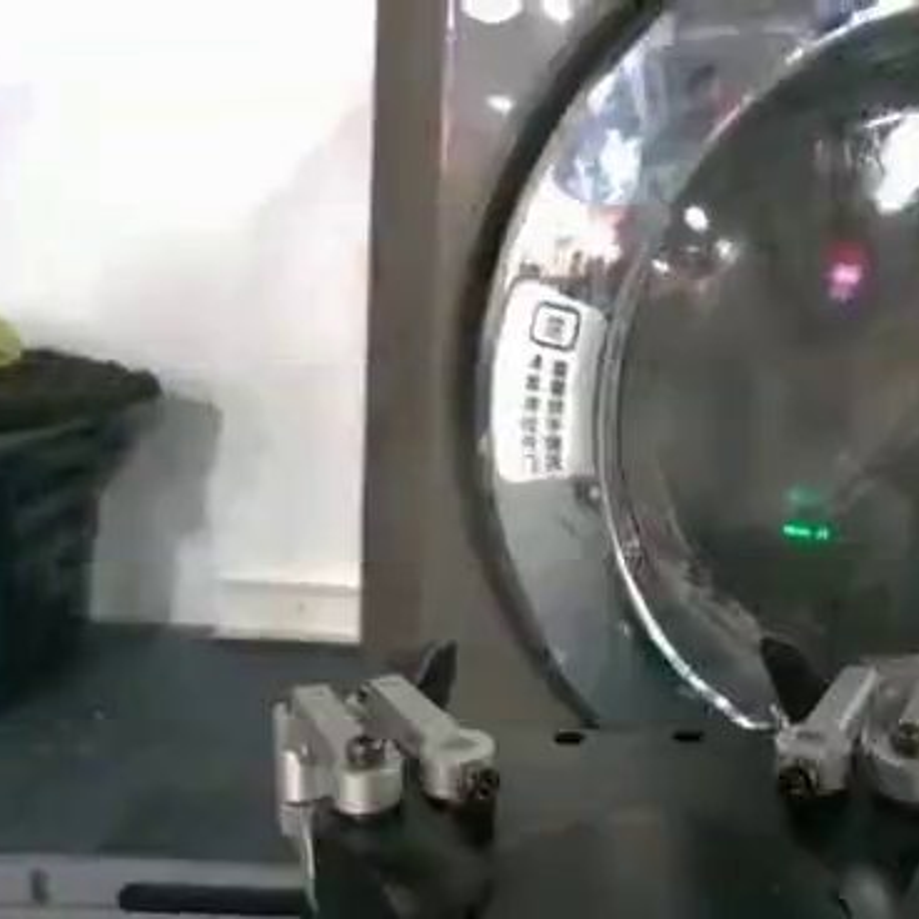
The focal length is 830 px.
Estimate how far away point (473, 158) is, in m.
0.430
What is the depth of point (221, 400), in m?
1.168
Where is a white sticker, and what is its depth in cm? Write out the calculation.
Position in the image: (535, 383)
Opposite edges: (538, 480), (552, 288)
Apparent span = sqrt((552 - 538)^2 + (480 - 288)^2) = 193 px
Physical span ≈ 10.2 cm
Depth = focal length * physical span / apparent span = 830 * 10.2 / 193 = 43.9 cm
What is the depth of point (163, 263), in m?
1.104
